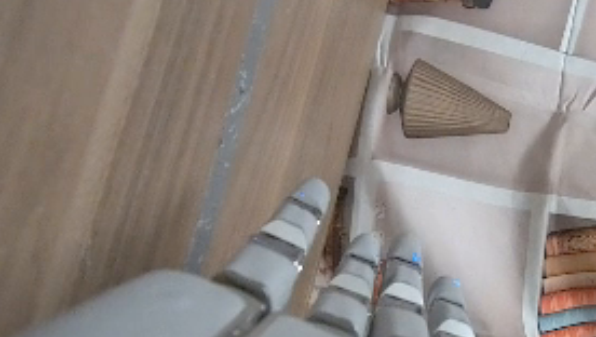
**distance from camera to pixel <335, 137> (mm)?**
around 446 millimeters

**i need the depth for pixel <586, 277>
Give it in mm.**
around 441 millimeters

**Quick check: how far is pixel <191, 156> from pixel <346, 31> (mm)?**
around 218 millimeters

**Tell me the distance from the viewpoint to pixel <517, 102>. Give it in mm.**
around 493 millimeters

**Looking at this photo, what's the depth of pixel <18, 152> (mm)?**
around 151 millimeters

